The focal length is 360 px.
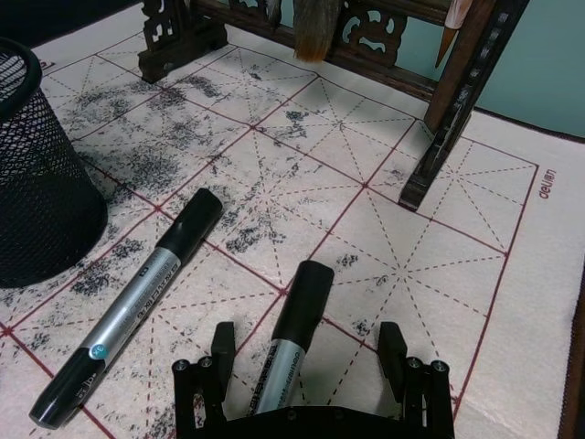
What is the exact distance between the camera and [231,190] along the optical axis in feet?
0.786

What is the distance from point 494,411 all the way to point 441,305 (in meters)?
0.052

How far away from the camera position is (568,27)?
252 millimetres

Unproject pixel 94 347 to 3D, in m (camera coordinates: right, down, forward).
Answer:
(-0.087, 0.057, 0.159)

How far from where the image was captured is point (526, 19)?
26.1 centimetres

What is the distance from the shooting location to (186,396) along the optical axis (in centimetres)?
12.2

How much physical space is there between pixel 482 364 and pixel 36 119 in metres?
0.235

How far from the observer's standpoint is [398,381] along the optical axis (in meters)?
0.135

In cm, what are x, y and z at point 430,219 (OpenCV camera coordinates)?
(9.0, 0.0, 23.1)

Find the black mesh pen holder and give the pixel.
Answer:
(37, 183)

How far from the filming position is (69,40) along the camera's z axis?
13.96 inches

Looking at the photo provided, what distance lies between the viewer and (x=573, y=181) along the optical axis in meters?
0.256

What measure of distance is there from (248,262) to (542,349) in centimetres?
15.9

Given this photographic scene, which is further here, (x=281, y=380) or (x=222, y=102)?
(x=222, y=102)

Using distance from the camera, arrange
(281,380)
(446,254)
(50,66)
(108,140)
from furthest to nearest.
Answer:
(50,66), (108,140), (446,254), (281,380)

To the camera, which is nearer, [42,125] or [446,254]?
[42,125]

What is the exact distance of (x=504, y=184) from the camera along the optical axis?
0.830 ft

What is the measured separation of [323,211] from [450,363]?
11.0cm
